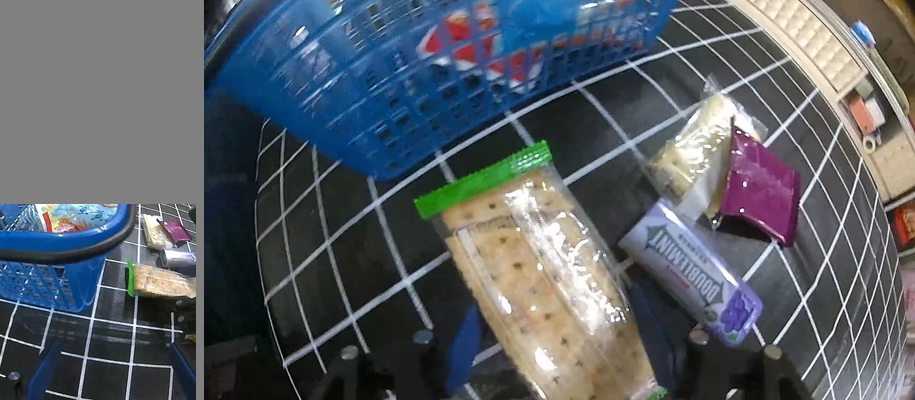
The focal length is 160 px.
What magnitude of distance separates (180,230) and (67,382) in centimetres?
31.6

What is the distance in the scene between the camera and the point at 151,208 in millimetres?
322

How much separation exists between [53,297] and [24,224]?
0.158m

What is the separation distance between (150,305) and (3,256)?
0.590 feet

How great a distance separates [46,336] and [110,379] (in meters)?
0.088

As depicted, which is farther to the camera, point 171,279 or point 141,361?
point 171,279

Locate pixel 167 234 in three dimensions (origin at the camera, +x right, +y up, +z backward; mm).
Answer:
(120, 120, -247)

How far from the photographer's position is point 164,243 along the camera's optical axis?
0.240m

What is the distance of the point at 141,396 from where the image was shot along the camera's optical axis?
153mm

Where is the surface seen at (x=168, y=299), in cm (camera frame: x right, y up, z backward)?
(8.5, 0.2, -18.3)

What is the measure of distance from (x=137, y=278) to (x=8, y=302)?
0.569 ft

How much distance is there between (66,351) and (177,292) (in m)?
0.151

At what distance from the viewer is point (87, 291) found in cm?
15.1

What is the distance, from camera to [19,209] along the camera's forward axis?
0.208 metres

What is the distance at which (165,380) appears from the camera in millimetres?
161

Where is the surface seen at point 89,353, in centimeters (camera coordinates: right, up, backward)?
(-1.0, -5.7, -17.5)

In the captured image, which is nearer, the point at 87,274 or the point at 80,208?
the point at 87,274

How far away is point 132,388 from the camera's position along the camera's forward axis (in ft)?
0.515

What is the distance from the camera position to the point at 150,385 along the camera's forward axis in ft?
0.520

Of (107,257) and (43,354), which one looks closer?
(43,354)

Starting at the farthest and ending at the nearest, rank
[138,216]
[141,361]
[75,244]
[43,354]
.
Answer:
[138,216], [141,361], [43,354], [75,244]

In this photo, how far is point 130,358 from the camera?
6.82 inches

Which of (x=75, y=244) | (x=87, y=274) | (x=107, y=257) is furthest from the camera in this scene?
(x=107, y=257)
